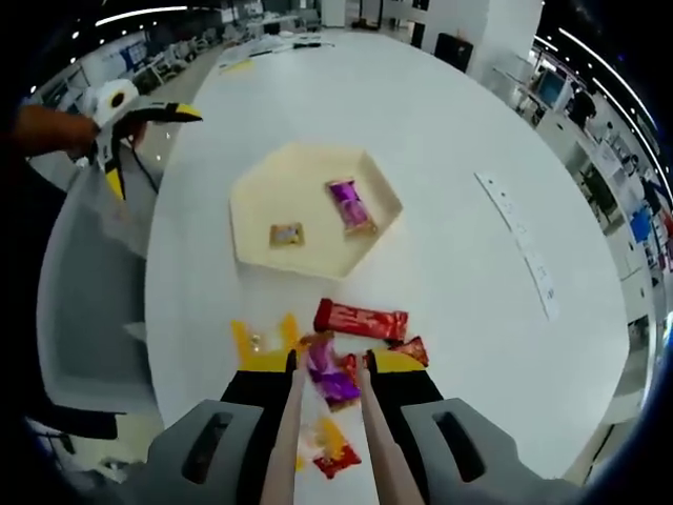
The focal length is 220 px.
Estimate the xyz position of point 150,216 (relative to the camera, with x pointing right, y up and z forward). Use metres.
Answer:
(-0.332, 0.070, 0.304)

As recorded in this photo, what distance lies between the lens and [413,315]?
234mm

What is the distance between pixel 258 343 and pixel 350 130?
379mm

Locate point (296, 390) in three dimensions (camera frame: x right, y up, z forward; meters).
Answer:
(-0.014, -0.052, 0.073)

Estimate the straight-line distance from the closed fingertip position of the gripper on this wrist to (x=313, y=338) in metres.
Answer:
0.098

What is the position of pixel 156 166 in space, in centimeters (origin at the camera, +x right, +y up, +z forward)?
(-36.3, 18.1, 32.7)

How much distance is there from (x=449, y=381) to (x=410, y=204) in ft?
0.784

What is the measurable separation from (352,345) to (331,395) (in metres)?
0.058

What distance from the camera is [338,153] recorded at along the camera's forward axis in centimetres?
30.8

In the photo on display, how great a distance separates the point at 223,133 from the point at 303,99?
0.203 meters

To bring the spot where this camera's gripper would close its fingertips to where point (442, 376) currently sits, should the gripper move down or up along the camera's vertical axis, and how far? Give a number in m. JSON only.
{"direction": "down", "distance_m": 0.082}

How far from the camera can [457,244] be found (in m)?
0.273

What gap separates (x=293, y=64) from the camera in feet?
1.914

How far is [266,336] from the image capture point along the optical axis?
0.218 m

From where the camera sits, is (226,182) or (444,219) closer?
(444,219)

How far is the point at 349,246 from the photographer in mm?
261

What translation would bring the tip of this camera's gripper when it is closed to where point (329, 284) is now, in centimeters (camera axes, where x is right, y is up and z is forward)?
(-1.4, 2.1, 12.1)

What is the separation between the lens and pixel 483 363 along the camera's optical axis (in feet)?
0.670

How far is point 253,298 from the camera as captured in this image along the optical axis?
24.1 cm

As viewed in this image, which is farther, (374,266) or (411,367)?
(374,266)

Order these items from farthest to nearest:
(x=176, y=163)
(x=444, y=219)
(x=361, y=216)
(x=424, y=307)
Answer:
1. (x=176, y=163)
2. (x=444, y=219)
3. (x=361, y=216)
4. (x=424, y=307)

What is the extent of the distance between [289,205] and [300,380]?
0.792 feet

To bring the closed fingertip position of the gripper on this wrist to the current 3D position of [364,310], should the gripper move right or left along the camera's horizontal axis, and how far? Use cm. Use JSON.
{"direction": "right", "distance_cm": 2.2}

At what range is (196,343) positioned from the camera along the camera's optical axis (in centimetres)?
21.4

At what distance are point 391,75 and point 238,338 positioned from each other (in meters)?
0.811

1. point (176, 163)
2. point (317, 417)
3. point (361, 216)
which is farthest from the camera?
point (176, 163)

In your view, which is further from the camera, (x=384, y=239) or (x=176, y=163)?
(x=176, y=163)
